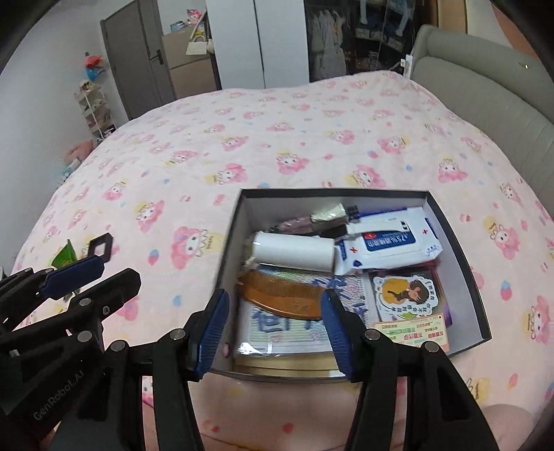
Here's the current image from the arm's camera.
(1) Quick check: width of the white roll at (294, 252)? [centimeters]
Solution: around 4.0 cm
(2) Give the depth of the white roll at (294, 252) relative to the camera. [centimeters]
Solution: around 25.2 cm
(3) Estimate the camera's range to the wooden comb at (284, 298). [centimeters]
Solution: around 24.3 cm
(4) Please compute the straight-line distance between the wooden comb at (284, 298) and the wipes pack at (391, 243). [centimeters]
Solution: around 15.5 cm
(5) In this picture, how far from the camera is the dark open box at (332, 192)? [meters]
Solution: around 0.278 m
